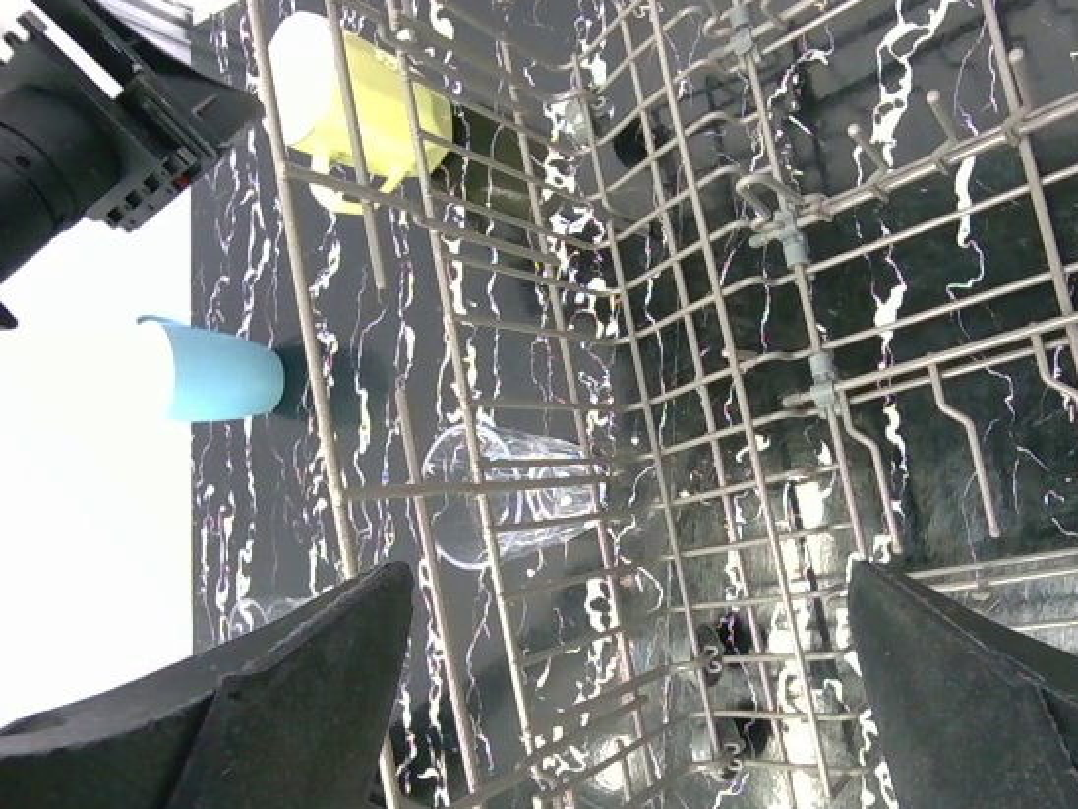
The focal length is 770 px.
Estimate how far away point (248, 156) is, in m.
0.722
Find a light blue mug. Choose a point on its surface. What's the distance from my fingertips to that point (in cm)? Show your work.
Where the fingertips would meet: pixel (628, 575), depth: about 14.9 cm
Light blue mug: pixel (229, 378), depth: about 64.6 cm
Ahead = object depth - fingertip depth = 64.6 - 14.9 = 49.7 cm
Right of the fingertips: about -34.3 cm
Down from the fingertips: about -10.0 cm
Straight-line distance = sqrt(ahead^2 + right^2 + down^2) = sqrt(49.7^2 + (-34.3)^2 + (-10.0)^2) = 61.2 cm
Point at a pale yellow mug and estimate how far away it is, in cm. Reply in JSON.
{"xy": [303, 62], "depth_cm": 48.4}
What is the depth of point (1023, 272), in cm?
35.7
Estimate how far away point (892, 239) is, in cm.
39.1
